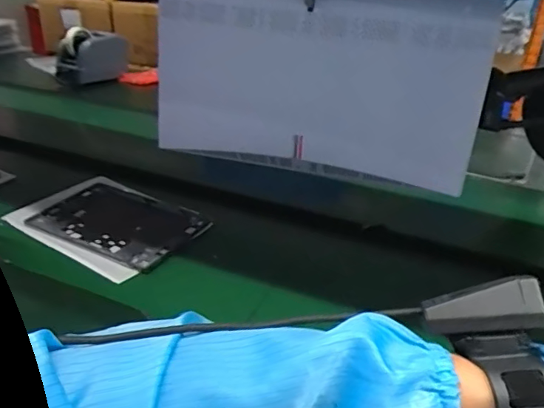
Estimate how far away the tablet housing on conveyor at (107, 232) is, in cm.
82.7
